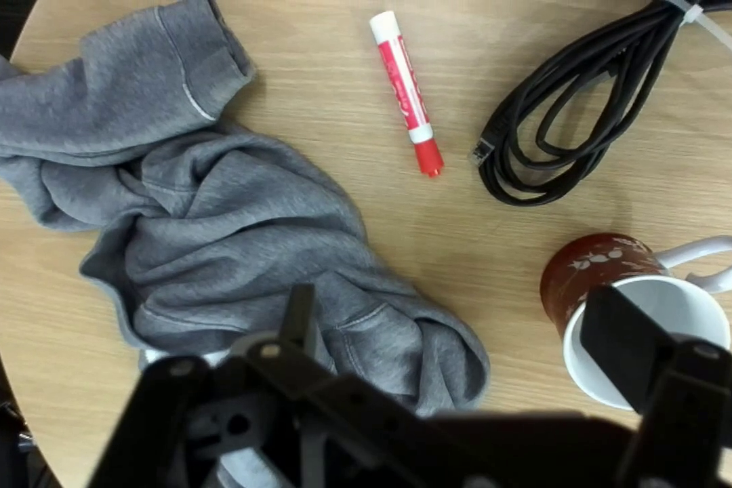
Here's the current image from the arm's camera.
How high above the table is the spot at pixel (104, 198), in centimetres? 5.2 centimetres.
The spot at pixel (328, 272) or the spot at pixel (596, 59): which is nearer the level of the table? The spot at pixel (596, 59).
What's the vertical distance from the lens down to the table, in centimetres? 38.1 centimetres.
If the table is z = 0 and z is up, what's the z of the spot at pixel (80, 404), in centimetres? 0.0 centimetres.
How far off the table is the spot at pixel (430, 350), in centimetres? 5.9 centimetres.
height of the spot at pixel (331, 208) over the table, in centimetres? 3.7 centimetres.
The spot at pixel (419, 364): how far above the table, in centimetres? 5.8 centimetres.
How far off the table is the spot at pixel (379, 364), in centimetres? 6.8 centimetres.
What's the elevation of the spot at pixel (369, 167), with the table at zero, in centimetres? 0.0 centimetres.
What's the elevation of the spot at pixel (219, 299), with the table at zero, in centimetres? 7.7 centimetres.
